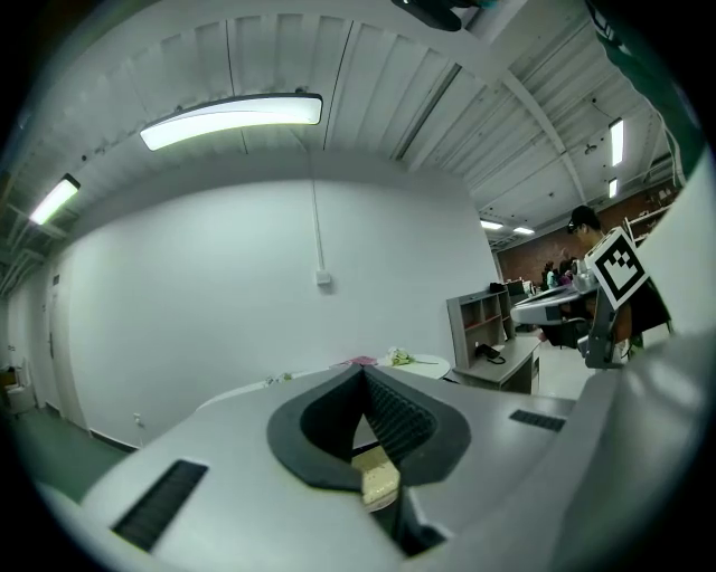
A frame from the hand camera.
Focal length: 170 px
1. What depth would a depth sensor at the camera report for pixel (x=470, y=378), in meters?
Close to 1.07 meters.
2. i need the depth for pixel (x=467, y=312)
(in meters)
Estimated at 1.35 meters.
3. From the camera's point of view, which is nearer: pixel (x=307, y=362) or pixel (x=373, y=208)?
The nearer one is pixel (x=307, y=362).
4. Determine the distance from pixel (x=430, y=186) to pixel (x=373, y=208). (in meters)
Approximately 0.82 meters.
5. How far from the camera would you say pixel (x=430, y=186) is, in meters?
Its depth is about 1.56 meters.
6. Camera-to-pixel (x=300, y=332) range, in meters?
Maybe 0.97 meters.
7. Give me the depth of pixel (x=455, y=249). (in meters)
It's about 1.48 meters away.
